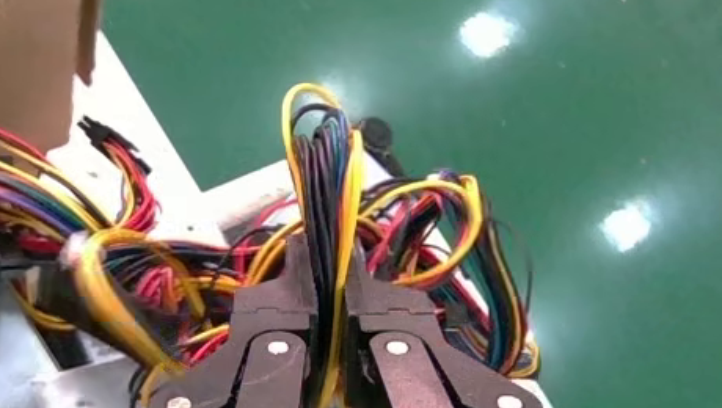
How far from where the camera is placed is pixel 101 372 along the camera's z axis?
27.2 centimetres

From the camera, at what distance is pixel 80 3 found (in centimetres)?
36.0

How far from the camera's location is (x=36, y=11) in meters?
0.325

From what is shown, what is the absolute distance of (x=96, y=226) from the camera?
28.0 centimetres

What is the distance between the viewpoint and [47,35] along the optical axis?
0.341 metres

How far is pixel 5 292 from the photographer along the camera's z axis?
0.279 metres

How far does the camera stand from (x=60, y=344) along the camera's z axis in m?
0.291
